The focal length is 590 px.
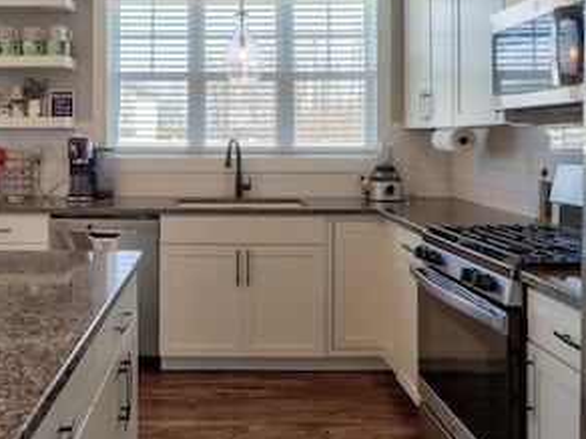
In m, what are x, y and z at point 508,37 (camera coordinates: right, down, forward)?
(0.80, -0.69, 2.26)

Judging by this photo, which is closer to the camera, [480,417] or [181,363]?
[480,417]

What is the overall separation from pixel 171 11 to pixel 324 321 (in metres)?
2.09

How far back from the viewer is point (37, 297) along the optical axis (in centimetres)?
134

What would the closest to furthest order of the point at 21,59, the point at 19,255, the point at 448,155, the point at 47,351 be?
the point at 47,351 → the point at 19,255 → the point at 21,59 → the point at 448,155

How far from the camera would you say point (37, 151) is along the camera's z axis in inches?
140

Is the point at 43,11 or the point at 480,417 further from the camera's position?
the point at 43,11

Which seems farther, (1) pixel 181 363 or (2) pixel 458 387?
(1) pixel 181 363

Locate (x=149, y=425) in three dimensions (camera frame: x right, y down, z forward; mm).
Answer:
(-648, 897, 2699)

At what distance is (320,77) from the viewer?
3747 mm

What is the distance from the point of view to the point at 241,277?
3.22m

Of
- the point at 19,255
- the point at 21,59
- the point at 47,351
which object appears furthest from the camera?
the point at 21,59

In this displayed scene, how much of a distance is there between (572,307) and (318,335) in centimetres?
187

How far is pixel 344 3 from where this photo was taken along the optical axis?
3691mm

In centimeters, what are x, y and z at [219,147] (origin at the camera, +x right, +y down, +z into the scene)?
(-48, -47, 374)

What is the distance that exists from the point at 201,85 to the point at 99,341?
260 centimetres

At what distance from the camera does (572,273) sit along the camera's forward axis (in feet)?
5.72

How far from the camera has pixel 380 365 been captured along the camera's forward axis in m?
3.44

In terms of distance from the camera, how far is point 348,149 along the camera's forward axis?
3.81 meters

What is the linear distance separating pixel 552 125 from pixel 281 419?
1743 mm

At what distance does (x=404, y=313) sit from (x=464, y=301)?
976 mm

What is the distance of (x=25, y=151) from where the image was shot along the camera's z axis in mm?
3522

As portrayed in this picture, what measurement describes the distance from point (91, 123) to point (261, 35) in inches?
48.2
